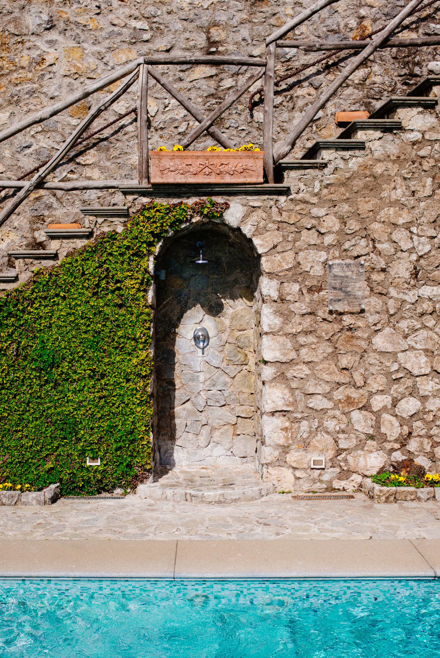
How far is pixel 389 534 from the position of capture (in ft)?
17.0

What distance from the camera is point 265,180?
6.80 meters

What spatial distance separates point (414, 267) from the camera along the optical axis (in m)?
6.62

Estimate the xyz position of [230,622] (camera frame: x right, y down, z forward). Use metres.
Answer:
(0.08, 2.11, 4.10)

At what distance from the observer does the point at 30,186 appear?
6.81m

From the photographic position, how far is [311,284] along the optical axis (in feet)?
21.7

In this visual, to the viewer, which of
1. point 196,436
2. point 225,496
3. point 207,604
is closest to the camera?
point 207,604

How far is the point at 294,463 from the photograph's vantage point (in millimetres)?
6535

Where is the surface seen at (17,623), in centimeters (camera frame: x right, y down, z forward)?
(-144, 210, 406)

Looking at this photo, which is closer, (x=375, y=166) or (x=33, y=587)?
(x=33, y=587)

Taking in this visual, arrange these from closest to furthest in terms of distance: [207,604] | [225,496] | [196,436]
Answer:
[207,604] → [225,496] → [196,436]

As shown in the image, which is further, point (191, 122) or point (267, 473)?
point (191, 122)

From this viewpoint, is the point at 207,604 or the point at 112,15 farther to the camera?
the point at 112,15

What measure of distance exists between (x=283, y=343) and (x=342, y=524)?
208cm

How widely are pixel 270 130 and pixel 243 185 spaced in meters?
0.76

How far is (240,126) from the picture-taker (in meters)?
8.58

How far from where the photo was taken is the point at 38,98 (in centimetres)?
864

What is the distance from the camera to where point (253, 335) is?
746cm

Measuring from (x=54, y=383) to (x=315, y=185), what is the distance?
3.73m

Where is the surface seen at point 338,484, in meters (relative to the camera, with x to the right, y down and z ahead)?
(1.35, 1.78, 6.54)

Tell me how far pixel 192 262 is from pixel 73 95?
7.90 feet

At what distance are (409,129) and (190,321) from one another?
3.50 metres

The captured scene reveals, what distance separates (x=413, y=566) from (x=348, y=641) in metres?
0.85
